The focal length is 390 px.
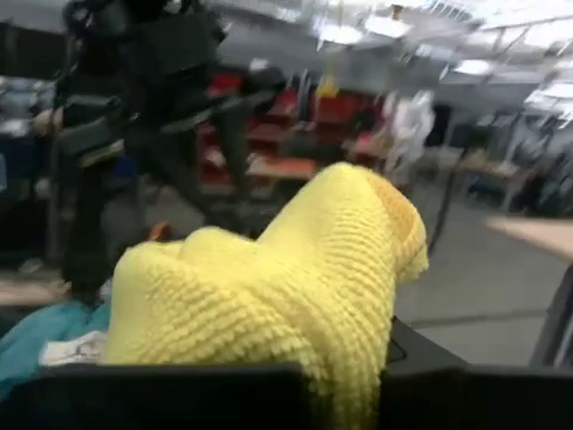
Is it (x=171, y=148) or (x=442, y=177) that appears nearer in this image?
(x=171, y=148)

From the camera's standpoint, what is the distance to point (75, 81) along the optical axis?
0.48 m

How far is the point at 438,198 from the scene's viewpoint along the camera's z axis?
4.06 metres

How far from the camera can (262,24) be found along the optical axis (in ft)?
16.91

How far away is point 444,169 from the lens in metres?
3.81

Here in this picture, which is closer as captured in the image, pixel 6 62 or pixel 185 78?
pixel 185 78

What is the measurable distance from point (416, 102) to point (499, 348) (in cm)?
225.0

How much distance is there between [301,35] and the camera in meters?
5.26

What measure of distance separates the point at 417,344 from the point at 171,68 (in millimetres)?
237

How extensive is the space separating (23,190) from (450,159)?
3.56 m

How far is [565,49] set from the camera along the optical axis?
4813mm

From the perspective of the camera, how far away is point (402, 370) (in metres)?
0.06

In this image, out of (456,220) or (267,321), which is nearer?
(267,321)

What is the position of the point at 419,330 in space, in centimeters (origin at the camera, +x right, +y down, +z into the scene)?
(89.0, 77.0, 259.4)

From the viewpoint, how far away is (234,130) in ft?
0.99

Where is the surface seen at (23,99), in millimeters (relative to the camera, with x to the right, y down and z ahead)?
(-1676, -734, 2417)

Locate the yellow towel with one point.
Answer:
(338, 357)

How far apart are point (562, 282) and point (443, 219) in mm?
2284
